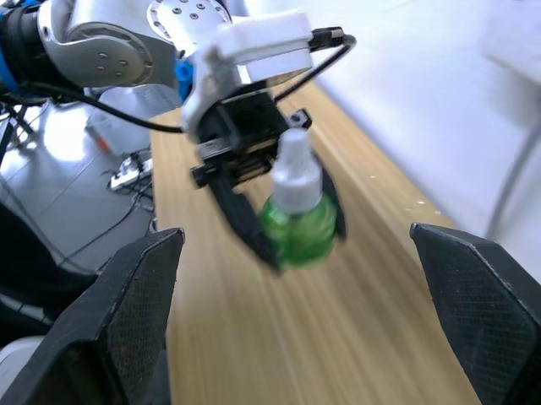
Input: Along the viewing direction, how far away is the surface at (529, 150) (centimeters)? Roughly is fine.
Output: 22 cm
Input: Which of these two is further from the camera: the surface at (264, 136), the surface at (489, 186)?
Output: the surface at (489, 186)
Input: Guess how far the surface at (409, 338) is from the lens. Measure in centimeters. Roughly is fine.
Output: 26 cm
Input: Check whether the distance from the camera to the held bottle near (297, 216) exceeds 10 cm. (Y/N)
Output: Y
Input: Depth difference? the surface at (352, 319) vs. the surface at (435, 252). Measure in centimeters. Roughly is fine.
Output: 19 cm
